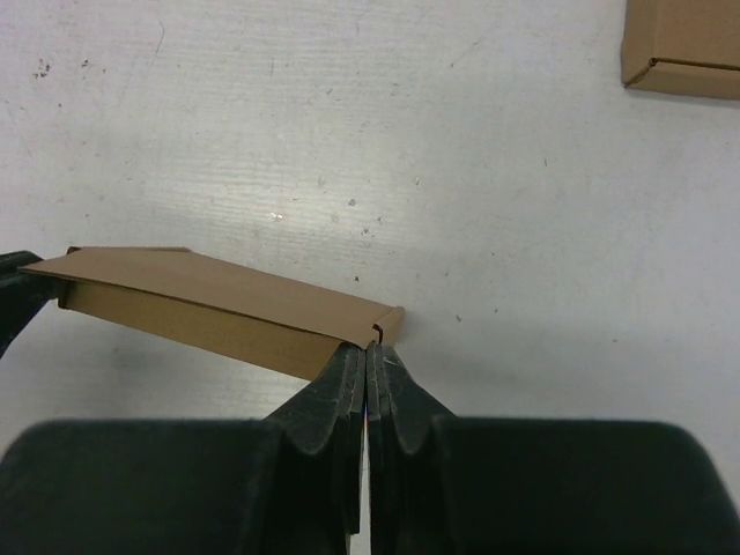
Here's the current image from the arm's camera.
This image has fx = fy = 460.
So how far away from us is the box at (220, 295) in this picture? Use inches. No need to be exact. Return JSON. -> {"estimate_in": 7}
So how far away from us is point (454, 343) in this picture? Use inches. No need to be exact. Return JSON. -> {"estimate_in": 10}
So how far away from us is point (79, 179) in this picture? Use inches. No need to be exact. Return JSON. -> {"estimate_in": 10}
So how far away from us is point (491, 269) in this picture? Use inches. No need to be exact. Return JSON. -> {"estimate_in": 10}
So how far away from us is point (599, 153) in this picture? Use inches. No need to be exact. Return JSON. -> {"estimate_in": 10}
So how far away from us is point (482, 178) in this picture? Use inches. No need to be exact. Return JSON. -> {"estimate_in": 10}
